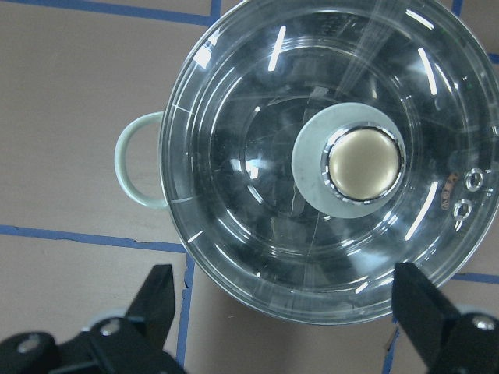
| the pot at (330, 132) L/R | right |
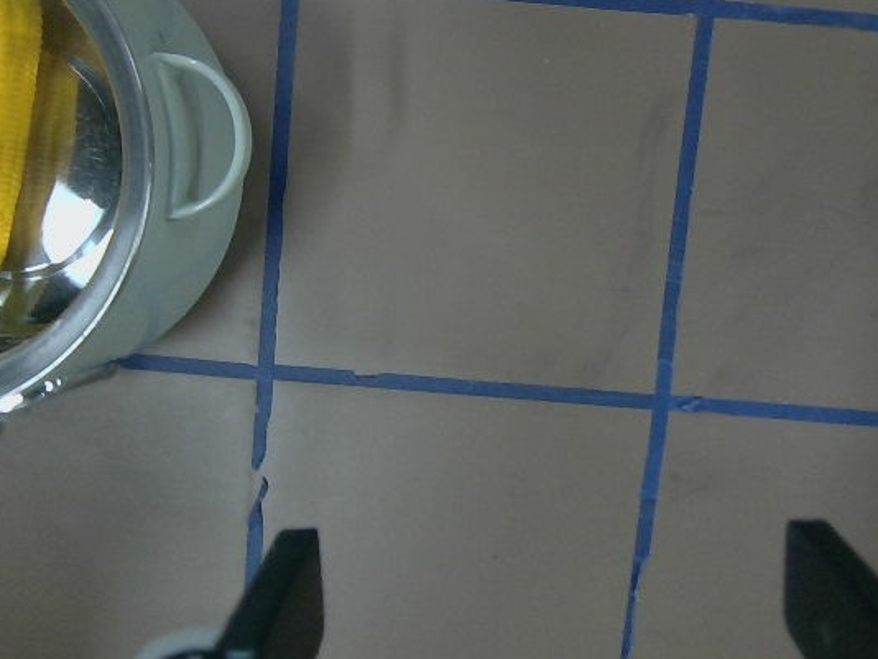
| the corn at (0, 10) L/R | left |
